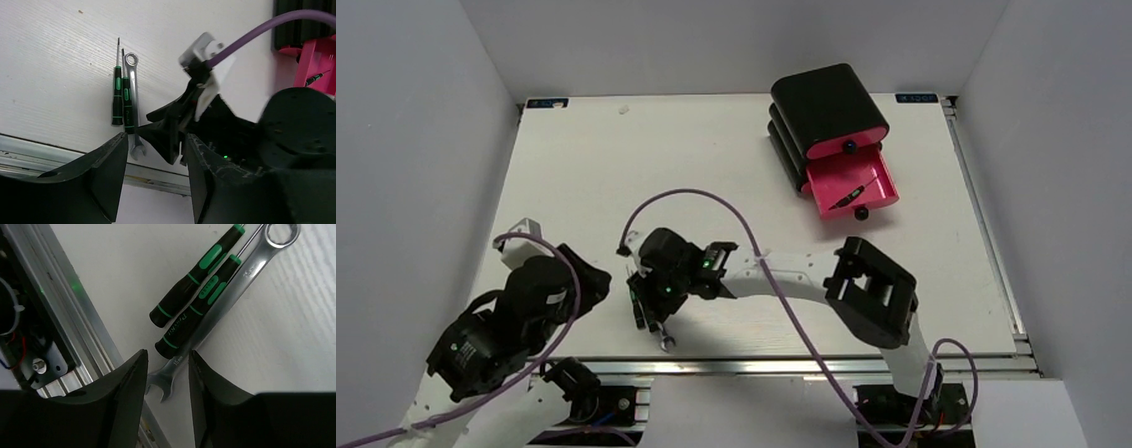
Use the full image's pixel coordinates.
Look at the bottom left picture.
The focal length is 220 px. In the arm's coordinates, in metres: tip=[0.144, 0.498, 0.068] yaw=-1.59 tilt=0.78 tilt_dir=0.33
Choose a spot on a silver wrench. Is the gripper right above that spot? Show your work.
Silver wrench: pixel (235, 286)
Going straight down, the gripper lands at: (182, 344)
Gap right in the image ≈ 0.040 m
Gap up in the image ≈ 0.048 m
Image right, in the arm's axes = (cos(yaw), sin(yaw)) = (cos(-1.59), sin(-1.59)) = (-0.019, -1.000)
Image up, in the arm's axes = (-sin(yaw), cos(yaw)) = (1.000, -0.019)
Move = gap right × image right + gap up × image up = 0.040 × (-0.019, -1.000) + 0.048 × (1.000, -0.019) = (0.047, -0.041) m
Goal = tip + move = (0.144, 0.498) + (0.047, -0.041) = (0.191, 0.457) m
Distance to move = √(0.047² + (-0.041)²) = 0.062 m
Lined up (within 0.02 m)? 0.062 ≥ 0.02, so no
